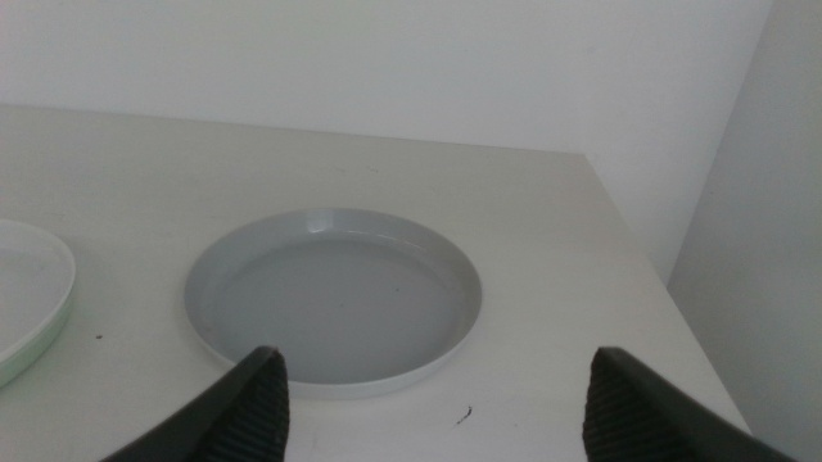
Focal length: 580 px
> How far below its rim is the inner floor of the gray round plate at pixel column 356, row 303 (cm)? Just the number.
1.7
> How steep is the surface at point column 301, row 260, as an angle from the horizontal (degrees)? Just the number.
0
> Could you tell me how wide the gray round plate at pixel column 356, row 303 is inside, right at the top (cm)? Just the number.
18.1
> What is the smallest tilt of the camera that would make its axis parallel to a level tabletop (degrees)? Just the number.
31
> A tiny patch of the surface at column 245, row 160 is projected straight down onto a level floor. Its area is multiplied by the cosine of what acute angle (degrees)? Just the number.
0
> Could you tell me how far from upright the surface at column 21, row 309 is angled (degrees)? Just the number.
90
